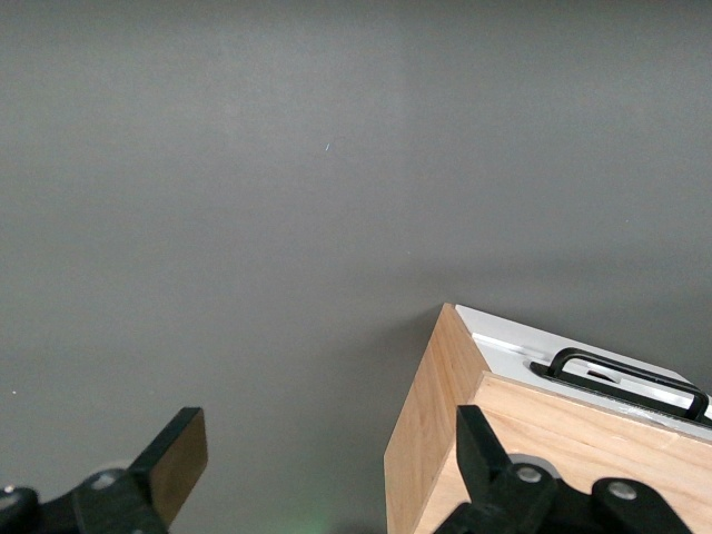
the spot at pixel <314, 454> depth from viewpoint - 651 millimetres
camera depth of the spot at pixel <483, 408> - 387 millimetres
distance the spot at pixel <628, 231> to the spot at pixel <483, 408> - 339 millimetres
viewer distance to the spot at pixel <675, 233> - 554 millimetres
